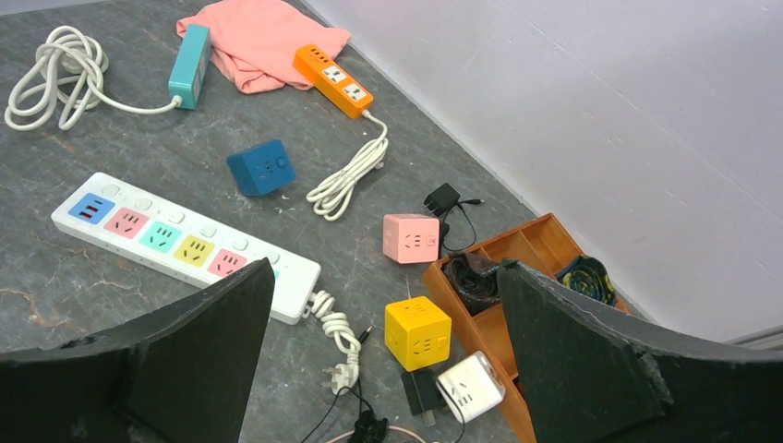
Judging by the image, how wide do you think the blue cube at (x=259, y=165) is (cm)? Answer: 7.6 cm
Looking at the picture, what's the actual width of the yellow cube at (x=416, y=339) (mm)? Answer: 83 mm
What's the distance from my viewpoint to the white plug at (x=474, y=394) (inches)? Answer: 17.4 in
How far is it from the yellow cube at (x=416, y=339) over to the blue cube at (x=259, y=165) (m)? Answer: 0.293 m
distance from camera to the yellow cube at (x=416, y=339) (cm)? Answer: 44.8 cm
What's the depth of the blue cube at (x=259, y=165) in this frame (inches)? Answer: 20.3 in
